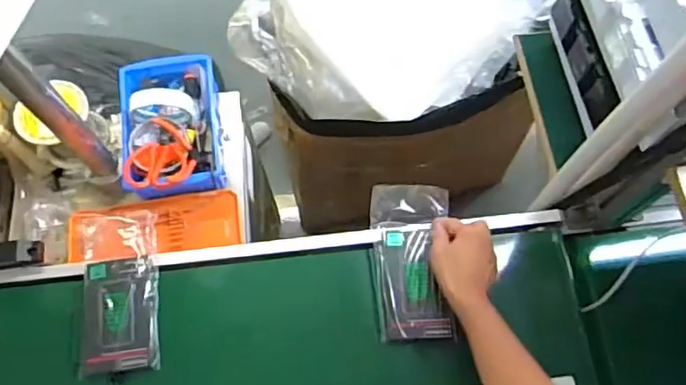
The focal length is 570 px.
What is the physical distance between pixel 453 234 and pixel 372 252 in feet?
0.34

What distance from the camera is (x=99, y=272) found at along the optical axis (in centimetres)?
68.7

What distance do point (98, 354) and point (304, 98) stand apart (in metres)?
0.58

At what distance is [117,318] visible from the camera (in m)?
0.66

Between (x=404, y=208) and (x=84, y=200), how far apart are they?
47.1 centimetres

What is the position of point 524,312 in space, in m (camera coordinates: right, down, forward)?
(0.247, 0.164, 0.781)

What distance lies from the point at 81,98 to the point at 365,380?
0.54 m

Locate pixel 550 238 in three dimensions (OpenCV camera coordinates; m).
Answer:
(0.265, 0.059, 0.735)

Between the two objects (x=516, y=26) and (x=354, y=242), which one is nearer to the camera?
(x=354, y=242)

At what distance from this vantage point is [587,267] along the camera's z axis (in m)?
0.79

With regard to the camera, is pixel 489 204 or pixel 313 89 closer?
pixel 313 89

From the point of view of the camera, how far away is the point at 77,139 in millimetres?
722

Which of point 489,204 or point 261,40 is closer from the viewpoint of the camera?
point 261,40

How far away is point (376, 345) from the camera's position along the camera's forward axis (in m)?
0.67

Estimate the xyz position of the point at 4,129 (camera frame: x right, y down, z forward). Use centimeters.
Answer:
(-44.0, -8.2, 74.7)

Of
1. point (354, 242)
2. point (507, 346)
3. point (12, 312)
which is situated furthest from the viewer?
point (12, 312)

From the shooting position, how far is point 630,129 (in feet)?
2.00

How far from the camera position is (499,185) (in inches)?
60.49

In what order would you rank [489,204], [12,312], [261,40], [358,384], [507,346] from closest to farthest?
[507,346] < [358,384] < [12,312] < [261,40] < [489,204]

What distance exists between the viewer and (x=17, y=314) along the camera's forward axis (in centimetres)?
80.2

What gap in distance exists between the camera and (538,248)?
755mm

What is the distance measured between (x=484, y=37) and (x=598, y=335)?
0.59 m

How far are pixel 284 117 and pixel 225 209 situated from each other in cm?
34.1
